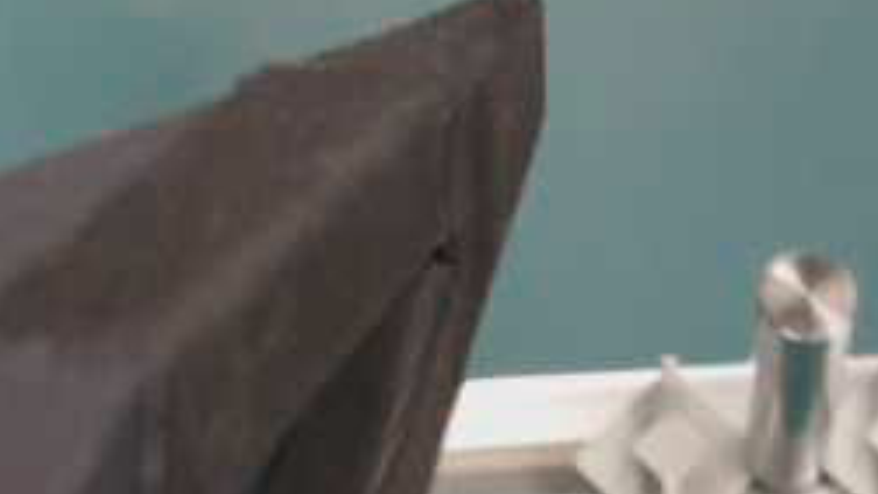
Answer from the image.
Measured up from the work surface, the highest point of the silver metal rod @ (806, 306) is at 8.1 cm.
